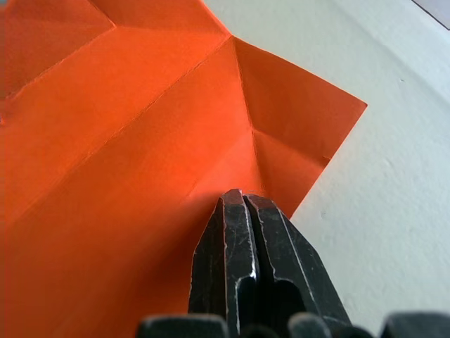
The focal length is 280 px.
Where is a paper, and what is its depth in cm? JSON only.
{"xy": [141, 112], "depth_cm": 11.0}
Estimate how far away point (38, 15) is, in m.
0.120
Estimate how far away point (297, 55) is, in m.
0.138
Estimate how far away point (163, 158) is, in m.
0.106
